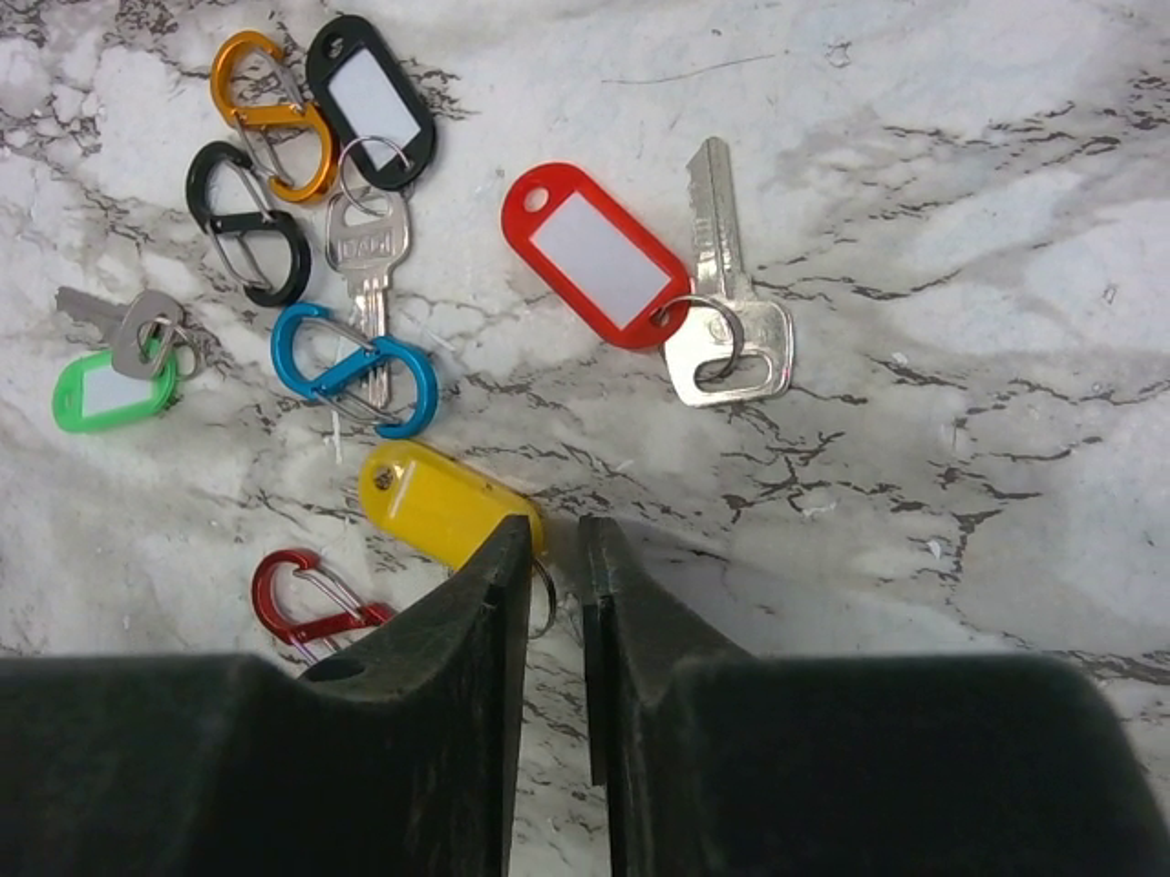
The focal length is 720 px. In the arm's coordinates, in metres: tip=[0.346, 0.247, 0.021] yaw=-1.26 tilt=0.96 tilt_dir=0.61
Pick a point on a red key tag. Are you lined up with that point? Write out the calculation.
Red key tag: pixel (595, 253)
Where the gripper would land if lowered straight down: (569, 526)
Offset right in the image ≈ 0.008 m
Offset up in the image ≈ 0.057 m
Image right, in the arm's axes = (cos(yaw), sin(yaw)) = (cos(-1.26), sin(-1.26)) = (0.306, -0.952)
Image up, in the arm's axes = (-sin(yaw), cos(yaw)) = (0.952, 0.306)
Move = offset right * image right + offset up * image up = 0.008 * (0.306, -0.952) + 0.057 * (0.952, 0.306) = (0.057, 0.010) m
Goal = tip + move = (0.346, 0.247) + (0.057, 0.010) = (0.403, 0.257) m
Distance to move = sqrt(0.057^2 + 0.010^2) = 0.058 m
Lined up (within 0.02 m)? 0.058 >= 0.02, so no
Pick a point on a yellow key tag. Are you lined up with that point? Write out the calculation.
Yellow key tag: pixel (445, 503)
Where the gripper would land if lowered straight down: (569, 526)
Offset right in the image ≈ -0.028 m
Offset up in the image ≈ 0.005 m
Image right, in the arm's axes = (cos(yaw), sin(yaw)) = (cos(-1.26), sin(-1.26)) = (0.306, -0.952)
Image up, in the arm's axes = (-sin(yaw), cos(yaw)) = (0.952, 0.306)
Move = offset right * image right + offset up * image up = -0.028 * (0.306, -0.952) + 0.005 * (0.952, 0.306) = (-0.004, 0.028) m
Goal = tip + move = (0.346, 0.247) + (-0.004, 0.028) = (0.342, 0.275) m
Distance to move = sqrt((-0.004)^2 + 0.028^2) = 0.028 m
Lined up (within 0.02 m)? 0.028 >= 0.02, so no
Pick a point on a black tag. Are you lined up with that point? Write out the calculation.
Black tag: pixel (370, 95)
Where the gripper would land if lowered straight down: (569, 526)
Offset right in the image ≈ -0.049 m
Offset up in the image ≈ 0.101 m
Image right, in the arm's axes = (cos(yaw), sin(yaw)) = (cos(-1.26), sin(-1.26)) = (0.306, -0.952)
Image up, in the arm's axes = (-sin(yaw), cos(yaw)) = (0.952, 0.306)
Move = offset right * image right + offset up * image up = -0.049 * (0.306, -0.952) + 0.101 * (0.952, 0.306) = (0.081, 0.078) m
Goal = tip + move = (0.346, 0.247) + (0.081, 0.078) = (0.427, 0.325) m
Distance to move = sqrt(0.081^2 + 0.078^2) = 0.112 m
Lined up (within 0.02 m)? 0.112 >= 0.02, so no
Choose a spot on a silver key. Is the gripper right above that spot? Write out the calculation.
Silver key: pixel (726, 311)
Where the gripper would land if lowered straight down: (569, 526)
Offset right in the image ≈ 0.035 m
Offset up in the image ≈ 0.043 m
Image right, in the arm's axes = (cos(yaw), sin(yaw)) = (cos(-1.26), sin(-1.26)) = (0.306, -0.952)
Image up, in the arm's axes = (-sin(yaw), cos(yaw)) = (0.952, 0.306)
Move = offset right * image right + offset up * image up = 0.035 * (0.306, -0.952) + 0.043 * (0.952, 0.306) = (0.052, -0.020) m
Goal = tip + move = (0.346, 0.247) + (0.052, -0.020) = (0.398, 0.227) m
Distance to move = sqrt(0.052^2 + (-0.020)^2) = 0.056 m
Lined up (within 0.02 m)? 0.056 >= 0.02, so no
